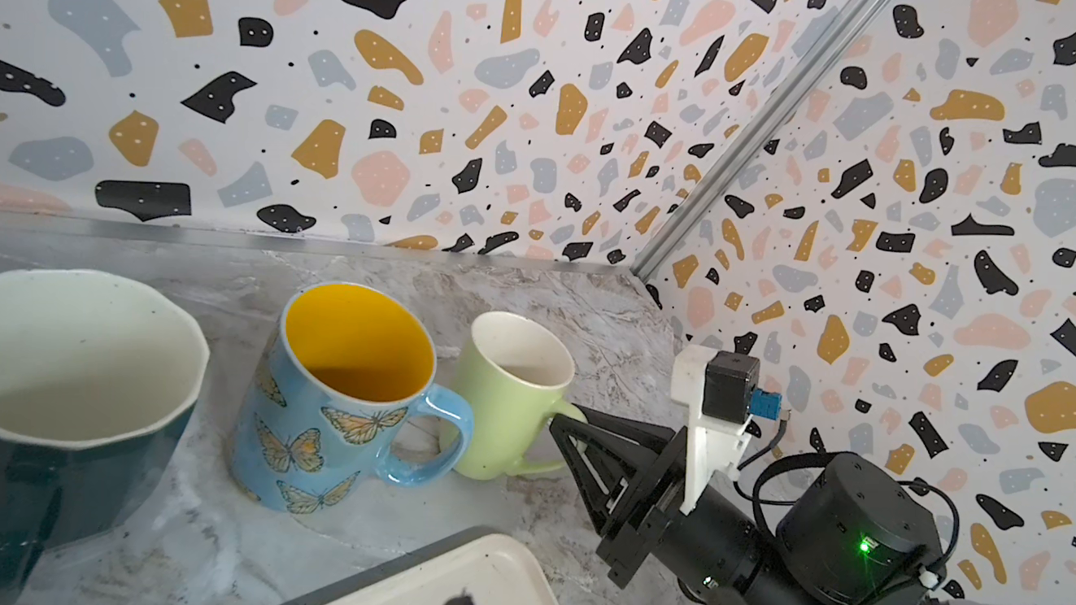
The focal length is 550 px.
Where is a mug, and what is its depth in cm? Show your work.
Location: (60, 360)
Opposite edges: (48, 270), (94, 533)
Size in pixels = sqrt((94 - 48)**2 + (533 - 270)**2) = 267 px
True size ~ 10.9 cm
Depth = focal length * true size / size in pixels = 550 * 10.9 / 267 = 22.5 cm
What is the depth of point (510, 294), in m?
0.631
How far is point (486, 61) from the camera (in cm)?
49.2
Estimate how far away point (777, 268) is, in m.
0.820
